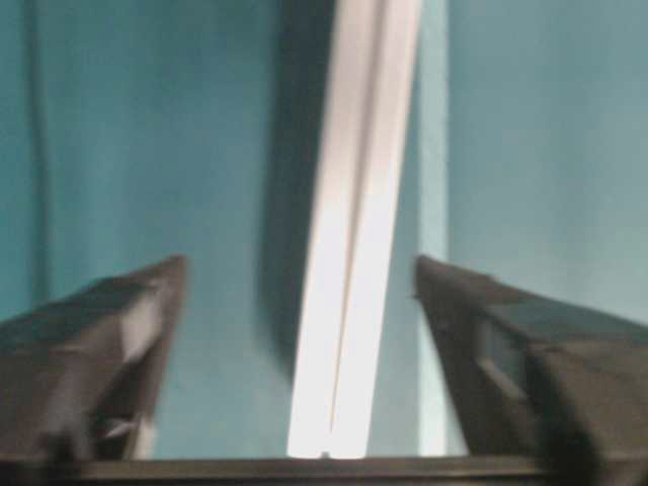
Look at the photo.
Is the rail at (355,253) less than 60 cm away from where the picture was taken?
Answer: Yes
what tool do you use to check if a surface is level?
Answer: A spirit level
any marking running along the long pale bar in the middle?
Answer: Yes, a thin dark line runs lengthwise along it.
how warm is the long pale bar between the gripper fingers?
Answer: Can't tell its temperature from a photo.
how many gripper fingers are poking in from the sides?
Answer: Two, one on the left and one on the right.
